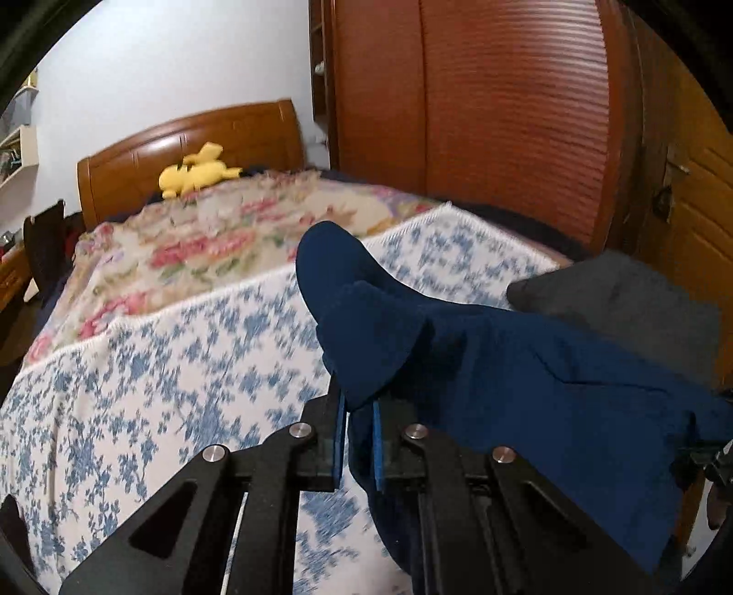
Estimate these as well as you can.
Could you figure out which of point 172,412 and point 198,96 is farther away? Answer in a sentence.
The farther one is point 198,96.
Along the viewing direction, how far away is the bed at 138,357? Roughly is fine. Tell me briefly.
Roughly 37 cm.
